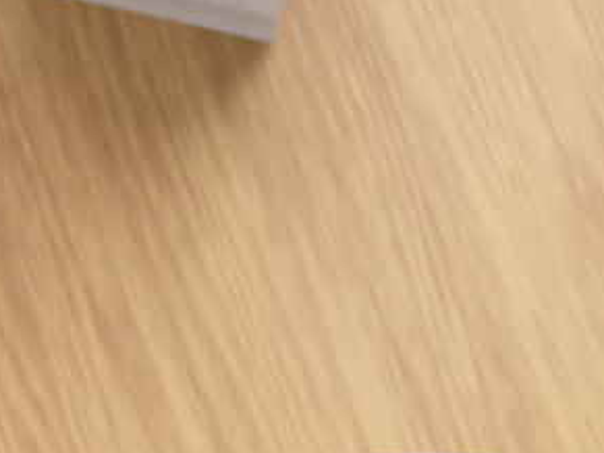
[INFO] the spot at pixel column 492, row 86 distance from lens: 496 mm
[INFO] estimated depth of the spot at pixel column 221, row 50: 497 mm
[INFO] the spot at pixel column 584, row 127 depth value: 495 mm
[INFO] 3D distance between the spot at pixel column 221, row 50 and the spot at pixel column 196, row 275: 57 mm
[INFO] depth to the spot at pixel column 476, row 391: 483 mm
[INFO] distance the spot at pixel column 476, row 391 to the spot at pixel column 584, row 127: 70 mm
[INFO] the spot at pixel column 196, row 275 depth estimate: 487 mm
